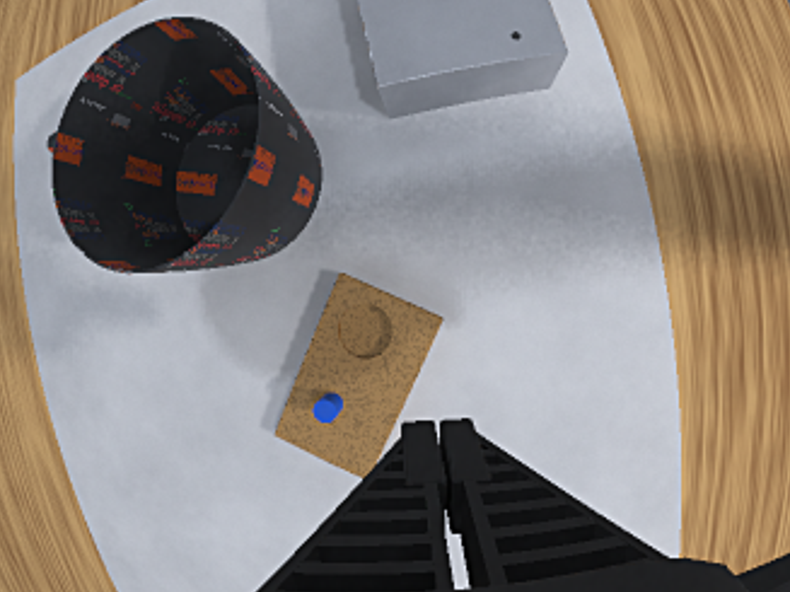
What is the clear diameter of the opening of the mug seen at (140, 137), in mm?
94
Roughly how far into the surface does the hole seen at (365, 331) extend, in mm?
5
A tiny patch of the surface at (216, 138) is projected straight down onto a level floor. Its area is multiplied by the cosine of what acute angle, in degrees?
1
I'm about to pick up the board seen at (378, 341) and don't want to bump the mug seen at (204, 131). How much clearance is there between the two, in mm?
29
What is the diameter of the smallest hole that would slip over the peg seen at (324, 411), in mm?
11
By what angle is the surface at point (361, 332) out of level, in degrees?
0
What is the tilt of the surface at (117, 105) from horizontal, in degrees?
88
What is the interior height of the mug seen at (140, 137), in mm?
89
